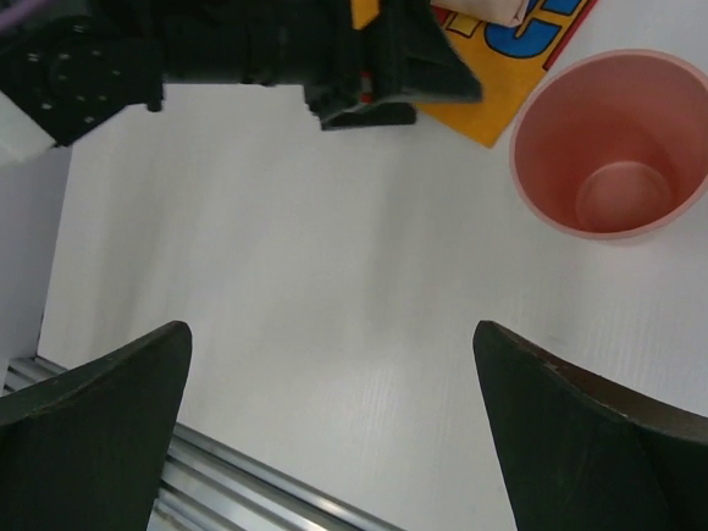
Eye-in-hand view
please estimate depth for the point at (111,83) 244 mm
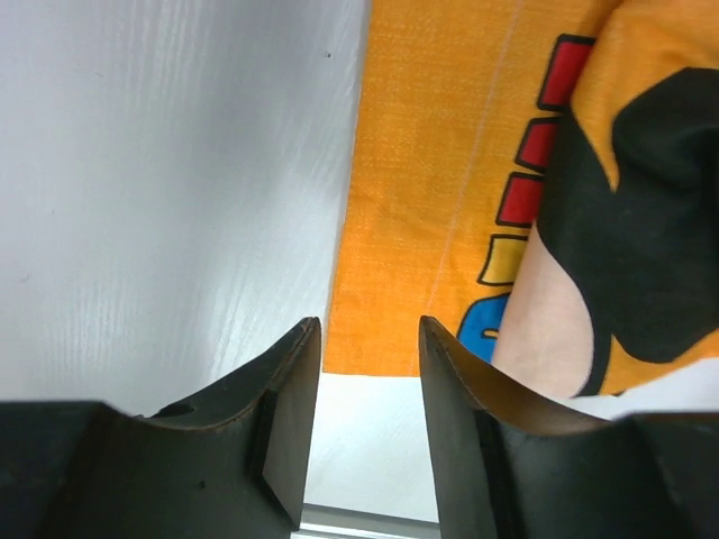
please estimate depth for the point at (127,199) 176 mm
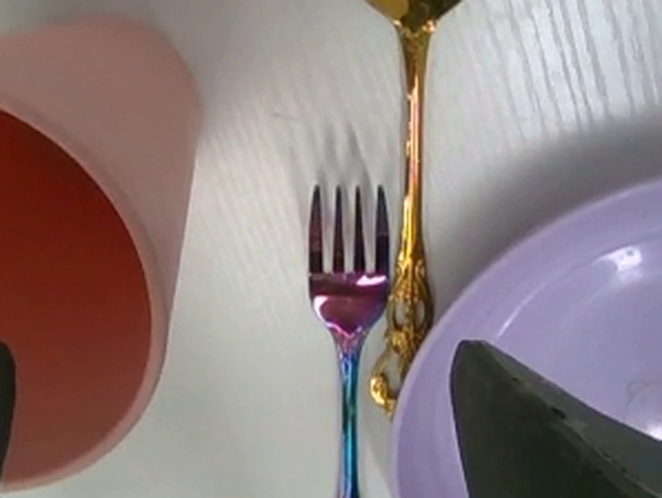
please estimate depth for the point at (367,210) 282 mm
